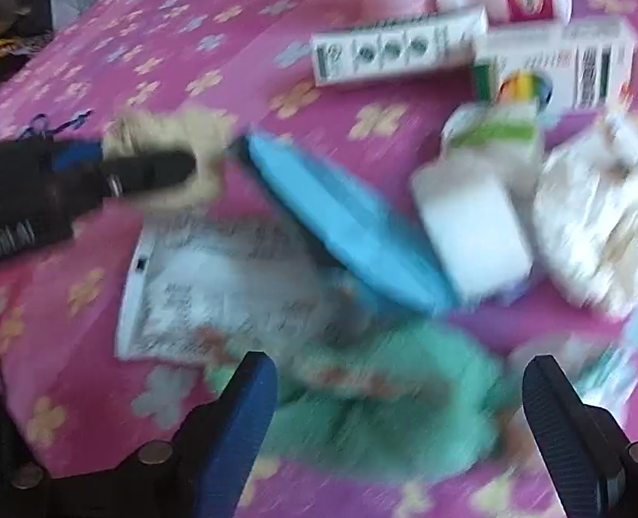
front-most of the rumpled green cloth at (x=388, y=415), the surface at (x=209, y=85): the rumpled green cloth at (x=388, y=415)
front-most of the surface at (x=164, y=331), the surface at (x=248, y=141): the surface at (x=248, y=141)
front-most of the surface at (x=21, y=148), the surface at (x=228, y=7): the surface at (x=21, y=148)
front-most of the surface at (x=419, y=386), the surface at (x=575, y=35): the surface at (x=419, y=386)
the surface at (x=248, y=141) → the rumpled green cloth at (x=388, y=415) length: 0.10 meters
